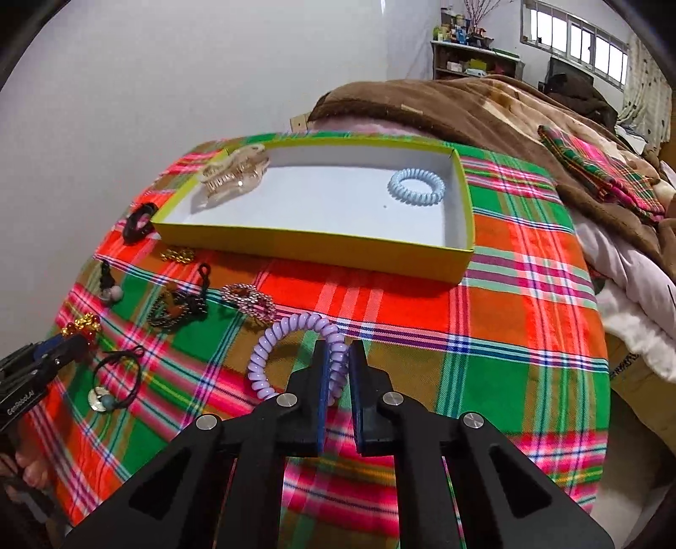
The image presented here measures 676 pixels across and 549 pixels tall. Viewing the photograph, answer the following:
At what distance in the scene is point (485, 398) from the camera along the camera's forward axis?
11.7 centimetres

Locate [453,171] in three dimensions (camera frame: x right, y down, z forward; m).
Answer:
(0.113, -0.109, 0.217)

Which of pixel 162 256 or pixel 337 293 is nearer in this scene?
pixel 337 293

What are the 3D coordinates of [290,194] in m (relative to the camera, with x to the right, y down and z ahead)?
(-0.046, -0.088, 0.245)

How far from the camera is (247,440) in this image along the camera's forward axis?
56 mm

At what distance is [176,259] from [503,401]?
0.920 feet

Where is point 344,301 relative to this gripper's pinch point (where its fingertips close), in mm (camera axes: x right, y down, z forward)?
(4, -25, 37)

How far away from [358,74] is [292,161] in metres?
1.298

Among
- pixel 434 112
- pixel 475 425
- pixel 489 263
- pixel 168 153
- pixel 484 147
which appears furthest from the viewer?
pixel 168 153

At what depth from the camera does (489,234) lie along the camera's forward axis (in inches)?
7.39

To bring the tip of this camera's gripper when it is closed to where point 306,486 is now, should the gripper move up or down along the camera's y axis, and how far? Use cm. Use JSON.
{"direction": "down", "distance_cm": 6.7}

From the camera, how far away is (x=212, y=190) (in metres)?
0.245

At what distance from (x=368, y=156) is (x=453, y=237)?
0.135m

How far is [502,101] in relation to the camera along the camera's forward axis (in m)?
0.476

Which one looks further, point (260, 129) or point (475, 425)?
point (260, 129)

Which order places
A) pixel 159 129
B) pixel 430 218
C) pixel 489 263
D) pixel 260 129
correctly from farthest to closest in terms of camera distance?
pixel 260 129 > pixel 159 129 > pixel 430 218 > pixel 489 263

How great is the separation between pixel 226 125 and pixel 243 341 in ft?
3.198

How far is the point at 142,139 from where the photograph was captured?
0.573 metres

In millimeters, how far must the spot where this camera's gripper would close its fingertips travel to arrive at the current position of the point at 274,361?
43

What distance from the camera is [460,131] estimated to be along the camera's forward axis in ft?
1.100

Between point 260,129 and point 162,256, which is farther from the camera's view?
point 260,129

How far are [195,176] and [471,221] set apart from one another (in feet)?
0.920

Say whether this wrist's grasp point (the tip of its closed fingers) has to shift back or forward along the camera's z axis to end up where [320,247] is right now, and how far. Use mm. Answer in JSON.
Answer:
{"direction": "forward", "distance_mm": 40}

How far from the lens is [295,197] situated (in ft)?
0.790

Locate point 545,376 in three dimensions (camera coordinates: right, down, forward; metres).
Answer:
(0.129, 0.057, 0.114)

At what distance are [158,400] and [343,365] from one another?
0.429 feet

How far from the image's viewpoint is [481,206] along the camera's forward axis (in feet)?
0.686
